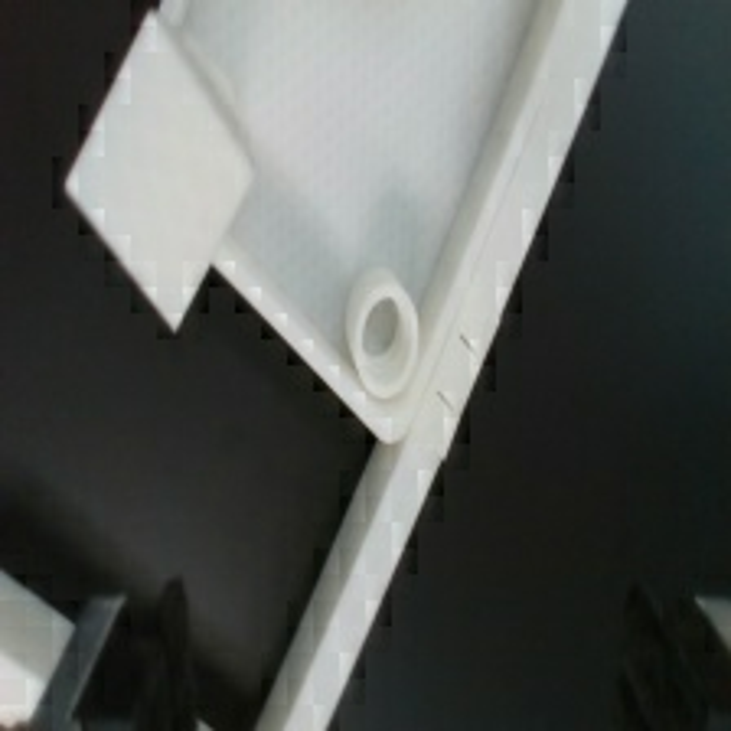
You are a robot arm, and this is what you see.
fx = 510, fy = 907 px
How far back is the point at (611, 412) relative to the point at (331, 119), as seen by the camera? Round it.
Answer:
about 3 in
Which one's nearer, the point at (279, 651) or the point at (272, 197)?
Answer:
the point at (272, 197)
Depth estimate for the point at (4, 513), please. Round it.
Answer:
about 10 in
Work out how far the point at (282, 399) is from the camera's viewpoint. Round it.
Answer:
about 11 in
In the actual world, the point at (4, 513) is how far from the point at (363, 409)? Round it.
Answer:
about 7 in
